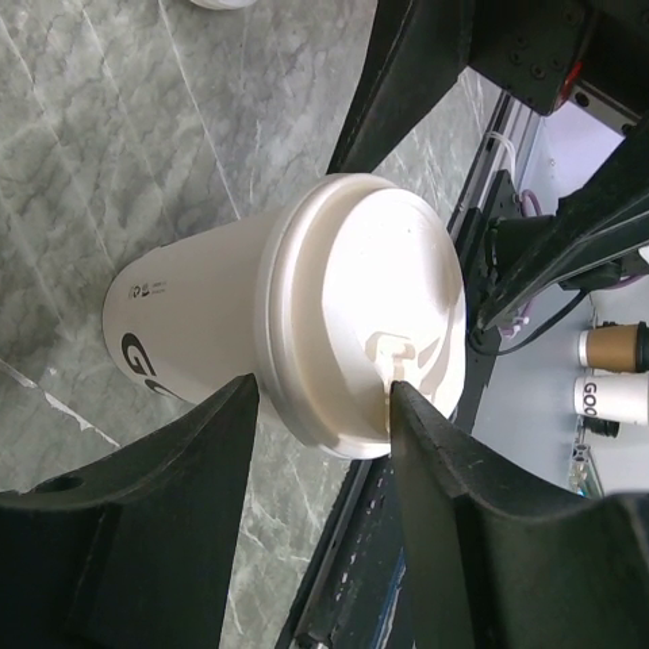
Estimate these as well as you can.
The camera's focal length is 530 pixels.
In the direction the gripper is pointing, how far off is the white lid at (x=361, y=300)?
2.0 centimetres
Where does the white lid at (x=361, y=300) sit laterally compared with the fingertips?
right by 1.1 centimetres
